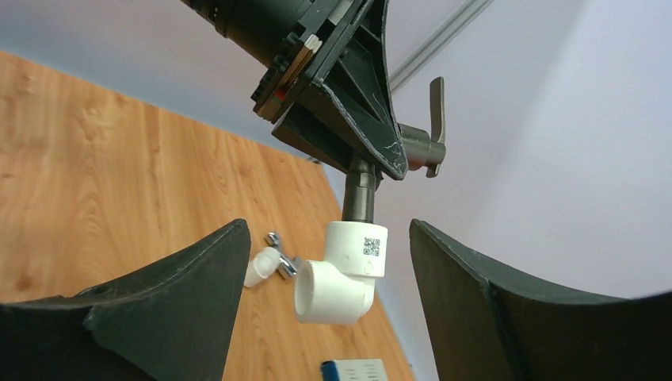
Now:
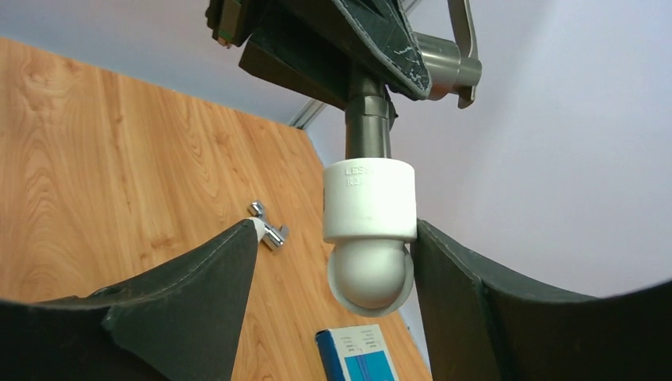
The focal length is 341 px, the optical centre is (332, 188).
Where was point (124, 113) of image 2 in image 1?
[162, 144]
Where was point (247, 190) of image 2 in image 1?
[265, 220]
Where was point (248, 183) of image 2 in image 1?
[266, 214]
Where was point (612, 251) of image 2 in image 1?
hidden
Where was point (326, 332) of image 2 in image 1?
[331, 362]
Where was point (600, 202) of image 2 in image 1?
[600, 255]
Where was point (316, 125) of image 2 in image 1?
hidden
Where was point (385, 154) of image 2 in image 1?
moved
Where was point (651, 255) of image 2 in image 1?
hidden
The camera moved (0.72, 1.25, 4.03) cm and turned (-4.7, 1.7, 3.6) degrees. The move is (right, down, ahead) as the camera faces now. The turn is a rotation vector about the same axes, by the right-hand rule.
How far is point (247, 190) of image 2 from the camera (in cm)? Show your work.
Same point in image 1: (265, 220)
Lens distortion: small
Corrected for the turn = (265, 220) rotated by (4.7, -1.7, -3.6) degrees = (256, 197)
Shift in x = 256 - 247 = 9 px, too small to triangulate
Depth by eye ≈ 59.1 cm
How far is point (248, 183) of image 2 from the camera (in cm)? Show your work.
Same point in image 1: (266, 214)
Lens distortion: small
Corrected for the turn = (266, 214) rotated by (4.7, -1.7, -3.6) degrees = (257, 190)
Shift in x = 257 - 248 = 9 px, too small to triangulate
Depth by eye ≈ 60.3 cm
